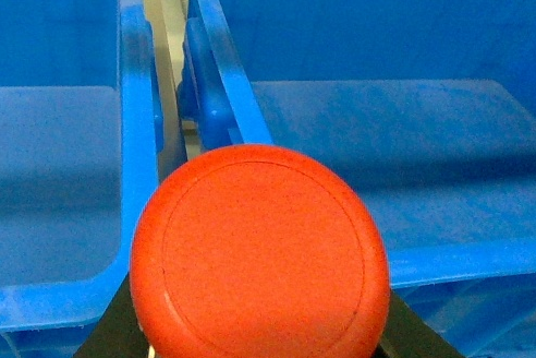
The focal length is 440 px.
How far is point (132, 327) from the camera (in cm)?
6.5
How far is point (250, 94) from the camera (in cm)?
23.1
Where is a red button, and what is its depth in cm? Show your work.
Position in the image: (259, 277)
Endpoints: (132, 263), (386, 263)
Size in the image = 386 − 132 = 254 px
Physical size ≈ 3.6 cm
Depth = focal length × physical size / size in the image = 440 × 3.6 / 254 = 6.2 cm
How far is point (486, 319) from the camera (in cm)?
23.2
